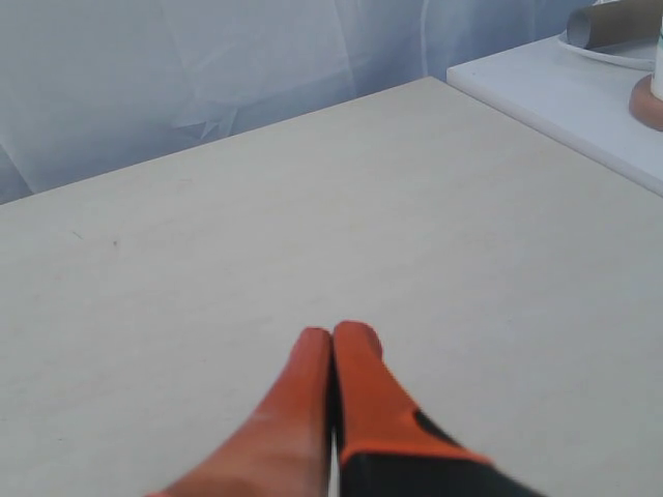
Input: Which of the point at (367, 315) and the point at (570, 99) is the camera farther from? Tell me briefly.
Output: That would be the point at (570, 99).
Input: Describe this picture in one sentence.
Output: A gripper with orange-red fingers points over a mostly bare, pale tabletop, with a bluish-grey sheet behind it and a few partly visible objects on a white surface at the upper right.
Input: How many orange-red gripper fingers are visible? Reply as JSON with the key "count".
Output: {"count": 2}
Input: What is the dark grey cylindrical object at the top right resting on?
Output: It is resting on a white plate-like object.
